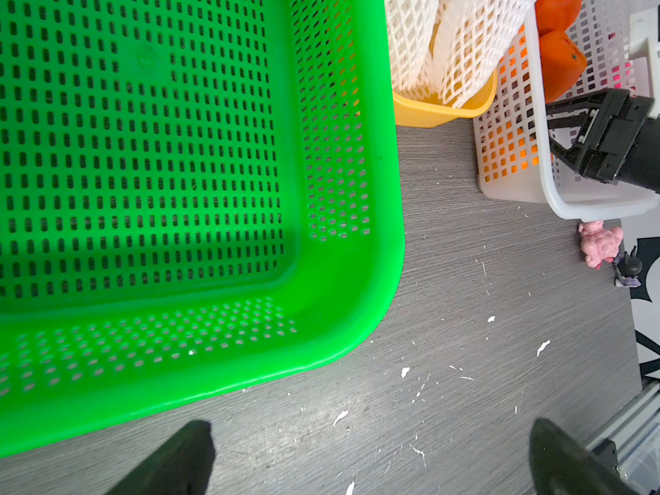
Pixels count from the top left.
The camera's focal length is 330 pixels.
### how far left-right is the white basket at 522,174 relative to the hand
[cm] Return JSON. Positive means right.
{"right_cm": 15.6}

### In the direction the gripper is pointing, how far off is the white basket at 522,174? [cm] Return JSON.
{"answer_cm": 25.6}

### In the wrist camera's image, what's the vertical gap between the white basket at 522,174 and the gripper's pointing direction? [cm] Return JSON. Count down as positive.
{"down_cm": -0.9}

